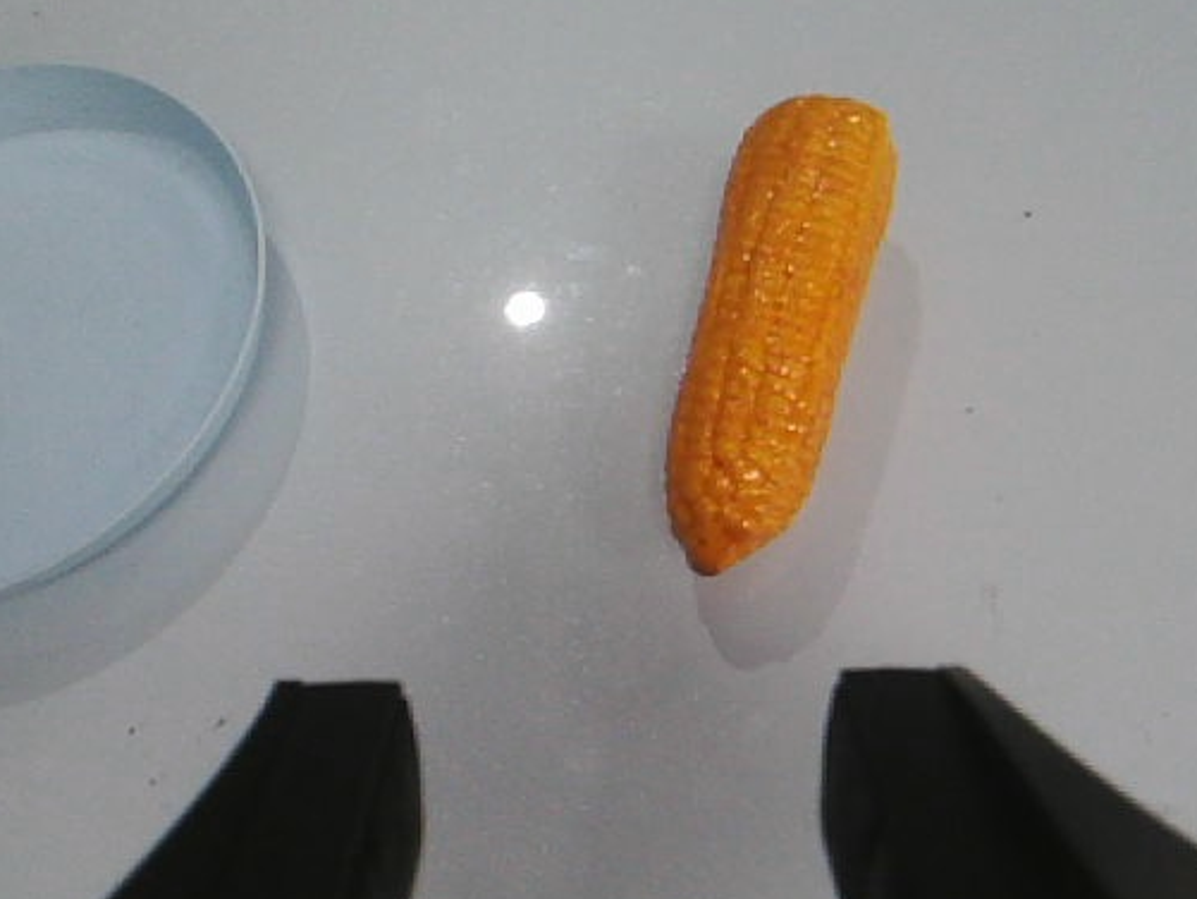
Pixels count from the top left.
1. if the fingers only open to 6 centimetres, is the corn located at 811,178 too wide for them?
no
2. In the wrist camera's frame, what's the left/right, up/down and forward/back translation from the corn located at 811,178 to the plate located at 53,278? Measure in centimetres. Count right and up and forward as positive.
-22.7, -1.6, 7.2
